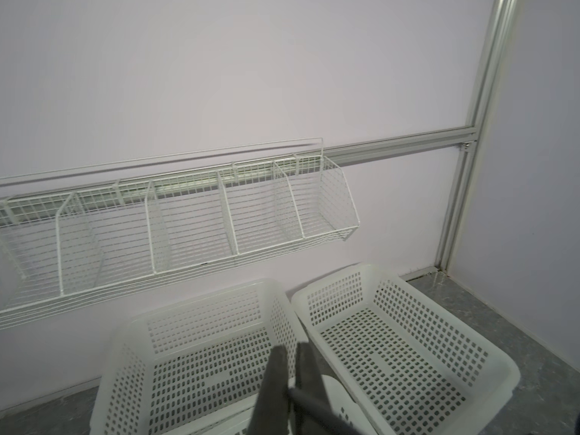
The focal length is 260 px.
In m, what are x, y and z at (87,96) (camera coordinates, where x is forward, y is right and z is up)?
(0.376, -0.302, 0.169)

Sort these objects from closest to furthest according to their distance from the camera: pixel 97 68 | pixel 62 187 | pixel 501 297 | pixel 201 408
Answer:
pixel 97 68
pixel 62 187
pixel 201 408
pixel 501 297

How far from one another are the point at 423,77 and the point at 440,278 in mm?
526

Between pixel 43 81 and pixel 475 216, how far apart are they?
3.143ft

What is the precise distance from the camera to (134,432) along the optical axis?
436mm

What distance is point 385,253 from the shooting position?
2.482 feet

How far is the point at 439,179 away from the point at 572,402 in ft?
1.600

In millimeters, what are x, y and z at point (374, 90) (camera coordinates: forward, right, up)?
(540, 178, 250)

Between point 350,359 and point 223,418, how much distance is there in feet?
0.949

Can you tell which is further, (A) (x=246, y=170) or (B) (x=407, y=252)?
(B) (x=407, y=252)

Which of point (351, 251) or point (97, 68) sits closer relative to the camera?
point (97, 68)

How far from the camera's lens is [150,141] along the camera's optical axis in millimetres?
429

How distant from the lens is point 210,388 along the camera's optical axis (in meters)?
0.516

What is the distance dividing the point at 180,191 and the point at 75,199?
15.8cm

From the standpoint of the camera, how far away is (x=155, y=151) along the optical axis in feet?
1.437

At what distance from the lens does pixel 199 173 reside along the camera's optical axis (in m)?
0.441

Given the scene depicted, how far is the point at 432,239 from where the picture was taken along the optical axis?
2.641 ft

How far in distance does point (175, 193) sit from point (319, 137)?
0.287 meters

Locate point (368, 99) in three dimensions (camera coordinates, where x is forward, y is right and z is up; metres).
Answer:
(0.543, 0.166, 0.234)

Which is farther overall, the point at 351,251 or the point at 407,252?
the point at 407,252

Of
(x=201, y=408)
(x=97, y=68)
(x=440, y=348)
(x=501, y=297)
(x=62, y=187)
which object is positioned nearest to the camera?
(x=97, y=68)

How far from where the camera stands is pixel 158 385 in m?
0.527

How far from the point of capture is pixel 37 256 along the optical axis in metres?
0.432
